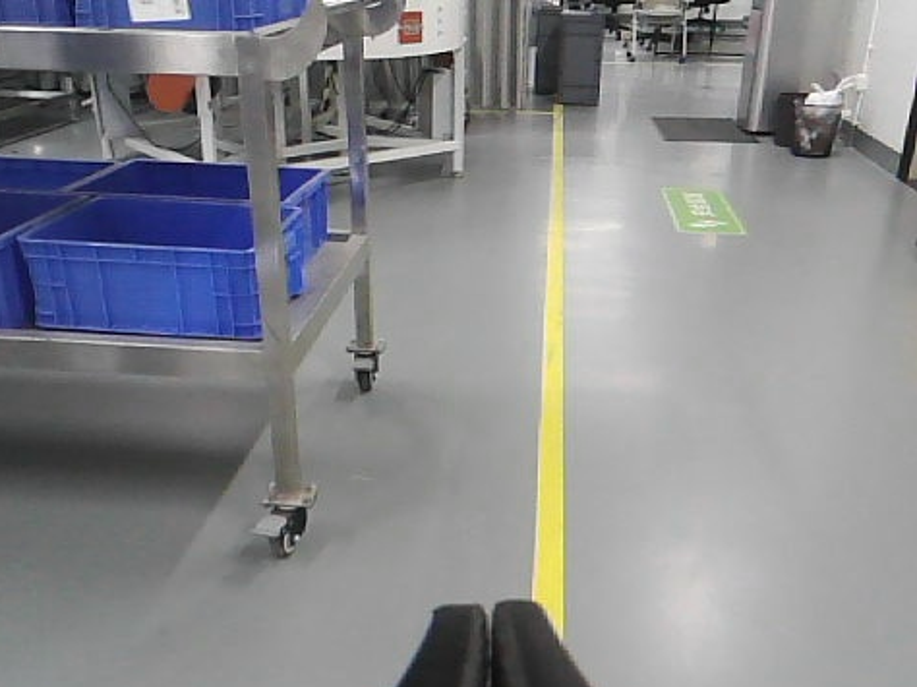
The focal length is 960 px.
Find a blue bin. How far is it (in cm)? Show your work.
Location: (147, 266)
Edges: (28, 260), (255, 270)
Apparent size = sqrt((255 - 28)**2 + (270 - 260)**2) = 227 px
Real size ~ 39.8 cm
Distance from the camera = focal length * real size / apparent size = 960 * 39.8 / 227 = 168.3 cm
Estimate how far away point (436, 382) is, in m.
2.506
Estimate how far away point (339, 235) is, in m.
2.265
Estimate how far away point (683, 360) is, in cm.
267.2
